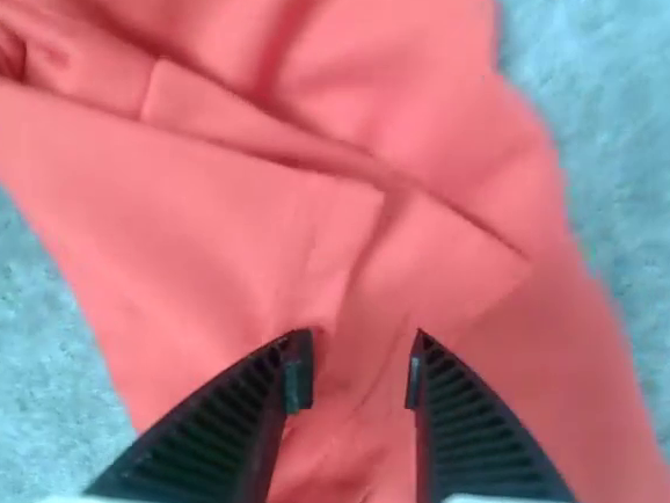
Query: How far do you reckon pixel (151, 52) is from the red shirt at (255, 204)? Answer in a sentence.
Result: The distance separating pixel (151, 52) and the red shirt at (255, 204) is roughly 0.041 metres.
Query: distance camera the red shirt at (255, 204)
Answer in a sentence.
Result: The camera depth at the red shirt at (255, 204) is 0.129 metres.
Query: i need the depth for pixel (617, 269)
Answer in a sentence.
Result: The estimated depth of pixel (617, 269) from the camera is 0.151 metres.
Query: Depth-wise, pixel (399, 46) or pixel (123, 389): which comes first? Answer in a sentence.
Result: Looking at pixel (399, 46) and pixel (123, 389), the camera sits closer to pixel (399, 46).
